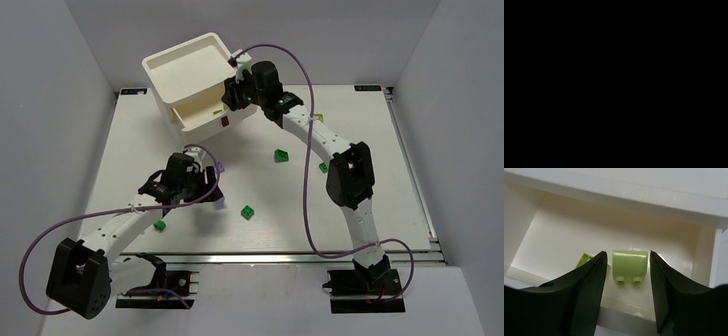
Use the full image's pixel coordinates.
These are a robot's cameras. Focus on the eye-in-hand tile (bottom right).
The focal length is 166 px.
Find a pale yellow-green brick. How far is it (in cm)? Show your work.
Location: (630, 265)
Endpoints: (612, 267), (647, 267)
Apparent size = 647 − 612 = 35 px
Real size ≈ 3.4 cm
Depth = focal length × real size ÷ apparent size = 166 × 3.4 ÷ 35 = 16.1 cm
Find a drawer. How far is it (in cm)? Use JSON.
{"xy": [551, 248], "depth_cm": 21.7}
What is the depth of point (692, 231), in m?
0.204
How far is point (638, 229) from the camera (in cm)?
21.4
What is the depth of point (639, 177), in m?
0.151
